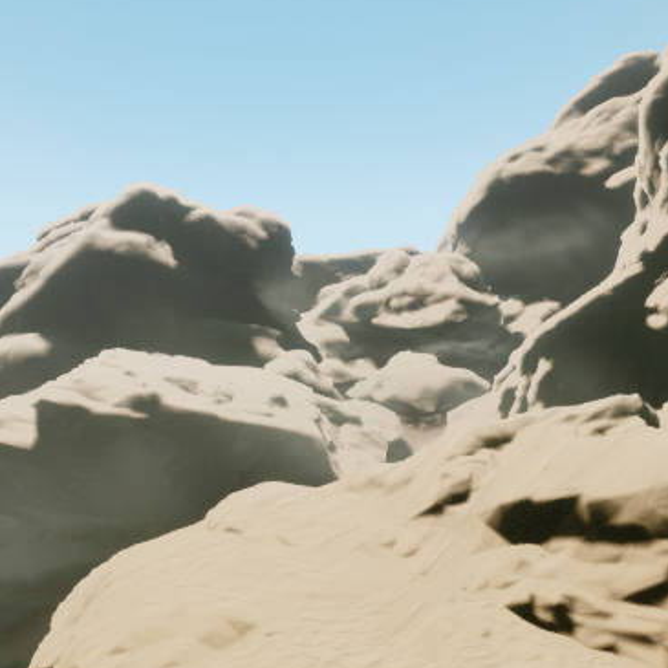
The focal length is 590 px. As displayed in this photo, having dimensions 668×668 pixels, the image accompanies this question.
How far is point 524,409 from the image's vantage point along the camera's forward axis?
52618mm

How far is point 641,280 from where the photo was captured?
158ft

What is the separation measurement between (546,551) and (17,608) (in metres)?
42.6

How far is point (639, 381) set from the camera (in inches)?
1756

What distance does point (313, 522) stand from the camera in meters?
20.0

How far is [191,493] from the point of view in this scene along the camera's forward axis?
44791 millimetres

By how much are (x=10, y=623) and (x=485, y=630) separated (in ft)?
136

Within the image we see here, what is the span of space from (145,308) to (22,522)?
35.2 m

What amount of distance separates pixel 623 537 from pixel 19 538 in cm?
4951

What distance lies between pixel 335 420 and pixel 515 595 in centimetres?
5031

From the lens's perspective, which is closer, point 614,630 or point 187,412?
point 614,630

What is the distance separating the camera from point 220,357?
77.3 meters

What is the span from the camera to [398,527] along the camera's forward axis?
1893 cm

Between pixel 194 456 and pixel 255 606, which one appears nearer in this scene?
pixel 255 606

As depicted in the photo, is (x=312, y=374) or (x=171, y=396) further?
(x=312, y=374)

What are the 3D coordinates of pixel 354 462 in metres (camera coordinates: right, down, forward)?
(1.51, 11.82, 53.20)

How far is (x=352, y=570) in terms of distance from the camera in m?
17.0

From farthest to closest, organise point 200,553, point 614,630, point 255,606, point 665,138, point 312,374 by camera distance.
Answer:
1. point 312,374
2. point 665,138
3. point 200,553
4. point 255,606
5. point 614,630

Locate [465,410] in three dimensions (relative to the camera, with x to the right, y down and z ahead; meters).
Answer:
(14.75, 9.21, 69.99)

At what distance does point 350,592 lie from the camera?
52.7ft

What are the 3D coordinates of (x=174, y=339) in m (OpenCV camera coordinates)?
(-21.93, 0.95, 77.35)

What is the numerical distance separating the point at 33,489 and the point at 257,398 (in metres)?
20.0

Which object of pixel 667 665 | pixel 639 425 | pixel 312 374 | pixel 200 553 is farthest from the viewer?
pixel 312 374
